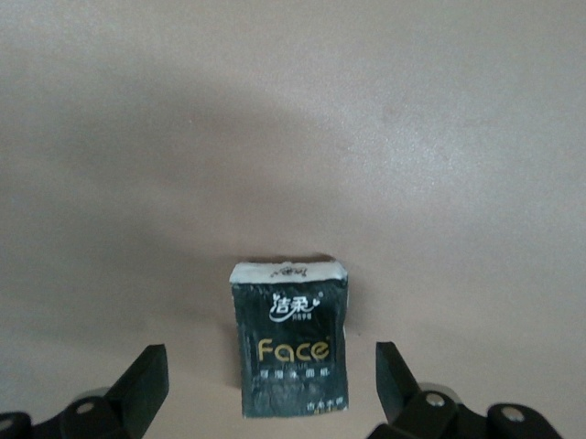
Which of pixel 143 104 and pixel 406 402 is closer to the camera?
pixel 406 402

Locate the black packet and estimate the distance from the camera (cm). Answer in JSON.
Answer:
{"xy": [290, 349], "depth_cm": 15.3}

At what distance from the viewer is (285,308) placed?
0.149 m

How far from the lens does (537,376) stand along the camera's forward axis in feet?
0.646

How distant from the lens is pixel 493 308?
0.610ft

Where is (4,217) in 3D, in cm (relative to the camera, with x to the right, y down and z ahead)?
(-13.6, -0.2, 16.4)

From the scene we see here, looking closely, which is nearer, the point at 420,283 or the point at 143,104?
the point at 143,104

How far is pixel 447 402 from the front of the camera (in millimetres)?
101

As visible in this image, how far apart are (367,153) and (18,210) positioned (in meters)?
0.165

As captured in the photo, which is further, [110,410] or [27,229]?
[27,229]

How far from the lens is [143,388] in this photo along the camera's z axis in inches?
4.90

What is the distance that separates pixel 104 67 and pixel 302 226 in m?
0.112

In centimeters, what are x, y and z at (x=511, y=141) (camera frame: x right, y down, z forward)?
(10.2, -3.8, 16.5)

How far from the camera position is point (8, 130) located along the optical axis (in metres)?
0.155

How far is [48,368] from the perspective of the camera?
18.4 centimetres

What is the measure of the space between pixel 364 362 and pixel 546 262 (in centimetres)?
10.8

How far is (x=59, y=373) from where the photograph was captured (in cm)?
18.5

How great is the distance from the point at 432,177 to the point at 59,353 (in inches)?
8.22
